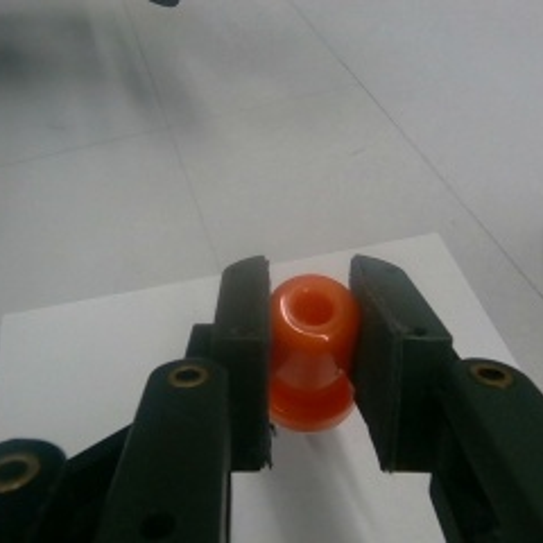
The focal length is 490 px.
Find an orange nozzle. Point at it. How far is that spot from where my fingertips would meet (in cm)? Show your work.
Where the fingertips would meet: pixel (304, 299), depth ~ 11.2 cm
Orange nozzle: pixel (315, 313), depth ~ 9.5 cm
Ahead = object depth - fingertip depth = 9.5 - 11.2 = -1.7 cm
Right of the fingertips ~ 0.1 cm
Down from the fingertips ~ 0.2 cm
Distance = sqrt(ahead**2 + right**2 + down**2) = sqrt((-1.7)**2 + 0.1**2 + 0.2**2) = 1.7 cm
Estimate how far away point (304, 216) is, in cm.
17.9
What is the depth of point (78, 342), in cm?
15.0
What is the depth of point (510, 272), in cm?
15.9
